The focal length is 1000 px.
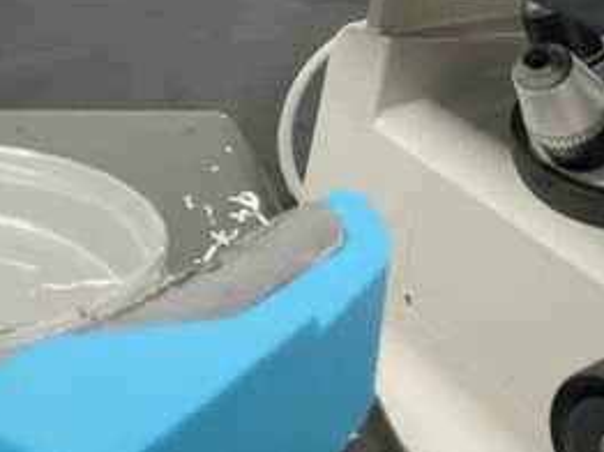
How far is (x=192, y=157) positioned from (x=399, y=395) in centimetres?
13.8

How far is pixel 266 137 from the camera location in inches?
21.02

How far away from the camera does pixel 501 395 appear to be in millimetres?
335

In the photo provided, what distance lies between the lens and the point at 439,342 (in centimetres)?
35.7

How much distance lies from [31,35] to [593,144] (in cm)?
45.0

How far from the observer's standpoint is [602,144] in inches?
11.77

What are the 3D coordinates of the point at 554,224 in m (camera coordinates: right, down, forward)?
(0.077, -0.001, 0.313)

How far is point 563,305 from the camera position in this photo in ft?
1.007

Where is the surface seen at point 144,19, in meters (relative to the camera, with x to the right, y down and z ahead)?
(-0.112, -0.146, 0.695)

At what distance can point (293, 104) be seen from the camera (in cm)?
44.9

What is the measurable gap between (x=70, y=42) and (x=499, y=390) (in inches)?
16.23

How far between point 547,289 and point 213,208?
0.385ft

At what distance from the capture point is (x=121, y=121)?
0.920ft

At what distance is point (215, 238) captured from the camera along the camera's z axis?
23.5 cm

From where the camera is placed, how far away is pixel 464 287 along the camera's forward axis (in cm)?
34.1

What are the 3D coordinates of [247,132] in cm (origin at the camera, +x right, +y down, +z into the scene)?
(-2.9, -5.0, 54.0)
